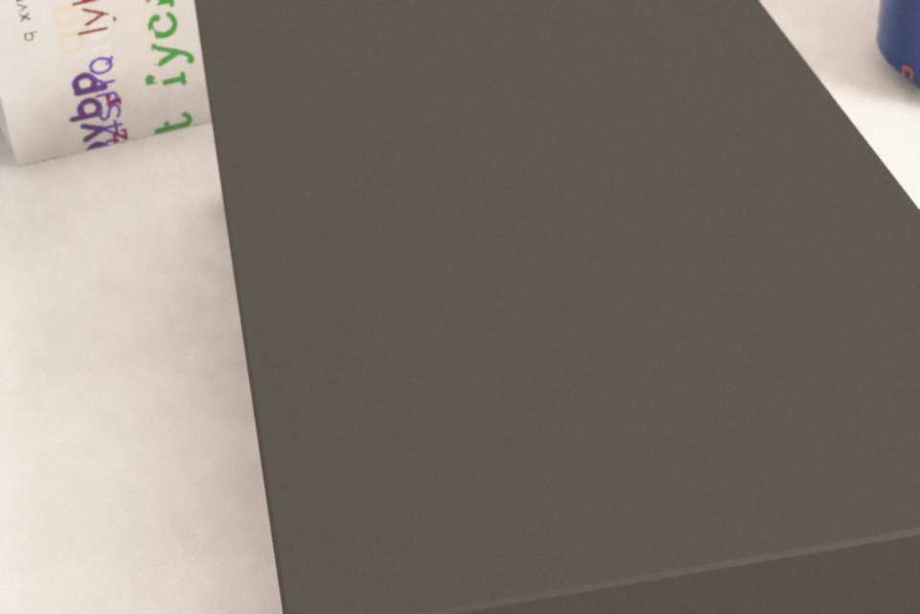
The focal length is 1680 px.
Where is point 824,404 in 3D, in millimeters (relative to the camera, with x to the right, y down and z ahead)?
(68, 18, 315)

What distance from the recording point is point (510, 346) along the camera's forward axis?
1.093 feet

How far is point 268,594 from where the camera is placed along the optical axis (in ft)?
1.224

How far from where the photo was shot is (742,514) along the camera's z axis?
0.292 metres

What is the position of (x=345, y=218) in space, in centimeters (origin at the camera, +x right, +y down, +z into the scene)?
(-2.5, -2.0, 37.3)

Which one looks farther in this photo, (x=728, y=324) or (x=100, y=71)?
(x=100, y=71)

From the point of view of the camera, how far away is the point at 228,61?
1.428 ft

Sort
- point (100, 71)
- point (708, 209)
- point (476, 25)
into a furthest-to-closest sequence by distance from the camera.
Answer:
point (100, 71) > point (476, 25) > point (708, 209)

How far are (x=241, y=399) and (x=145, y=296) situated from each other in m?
0.056

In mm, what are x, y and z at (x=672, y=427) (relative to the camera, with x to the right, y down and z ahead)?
(39, 22, 312)

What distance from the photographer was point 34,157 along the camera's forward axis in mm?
526

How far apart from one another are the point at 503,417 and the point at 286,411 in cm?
4.2

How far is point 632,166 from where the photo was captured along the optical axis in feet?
1.267

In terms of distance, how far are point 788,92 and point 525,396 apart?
13.3cm

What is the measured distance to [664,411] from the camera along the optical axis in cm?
31.5

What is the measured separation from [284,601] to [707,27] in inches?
8.76

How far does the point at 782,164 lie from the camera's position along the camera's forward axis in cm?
38.4

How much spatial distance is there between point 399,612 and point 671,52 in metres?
0.202

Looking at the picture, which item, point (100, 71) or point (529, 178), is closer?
point (529, 178)

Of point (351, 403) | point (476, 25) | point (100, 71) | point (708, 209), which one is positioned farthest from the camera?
point (100, 71)

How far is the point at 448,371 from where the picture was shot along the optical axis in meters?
0.328

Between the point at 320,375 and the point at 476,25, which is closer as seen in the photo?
the point at 320,375

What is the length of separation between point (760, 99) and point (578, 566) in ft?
0.543
